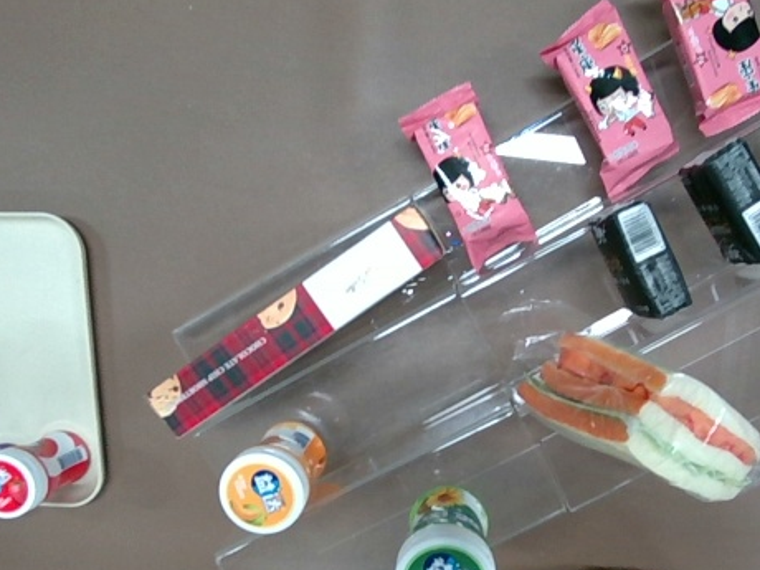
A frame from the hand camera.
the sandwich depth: 30.6 cm
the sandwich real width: 4.6 cm
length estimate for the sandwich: 14.4 cm
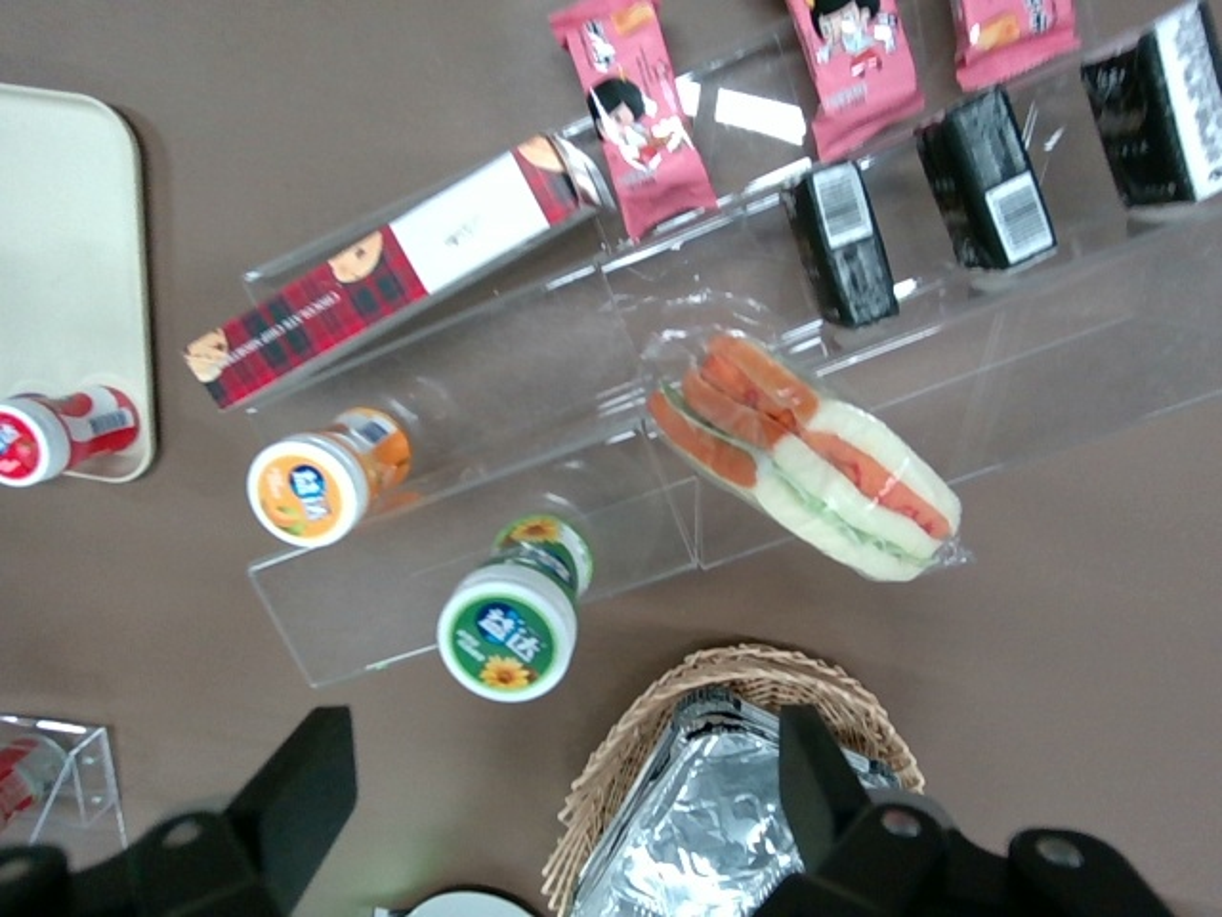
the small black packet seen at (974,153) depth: 30.7 cm
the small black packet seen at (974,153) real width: 4.3 cm
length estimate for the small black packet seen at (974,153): 7.1 cm
